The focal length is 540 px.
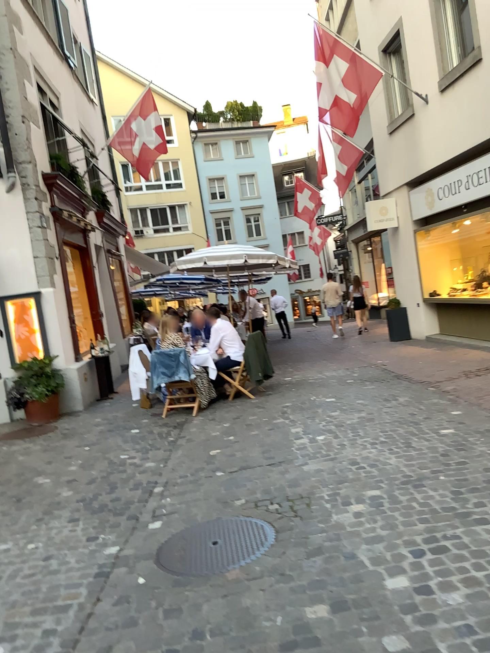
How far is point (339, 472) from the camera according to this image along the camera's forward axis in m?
4.06

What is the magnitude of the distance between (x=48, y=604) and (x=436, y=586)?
1931 mm

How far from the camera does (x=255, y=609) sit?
2492 millimetres

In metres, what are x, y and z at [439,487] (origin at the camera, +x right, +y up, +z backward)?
(1.26, -1.09, -3.52)

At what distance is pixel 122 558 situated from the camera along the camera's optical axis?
324 centimetres

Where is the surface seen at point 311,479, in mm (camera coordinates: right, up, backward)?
(500, -1185, -4023)

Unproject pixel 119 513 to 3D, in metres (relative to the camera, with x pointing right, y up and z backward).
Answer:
(-0.90, -1.41, -3.95)

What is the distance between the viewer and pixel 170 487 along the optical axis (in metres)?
4.38

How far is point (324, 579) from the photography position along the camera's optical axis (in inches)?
104

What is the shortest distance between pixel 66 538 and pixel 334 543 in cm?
179

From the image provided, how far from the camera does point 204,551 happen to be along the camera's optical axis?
10.3 ft

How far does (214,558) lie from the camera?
3049 mm

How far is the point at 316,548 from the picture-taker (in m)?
2.97

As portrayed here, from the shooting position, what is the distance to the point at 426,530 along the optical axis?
296 cm
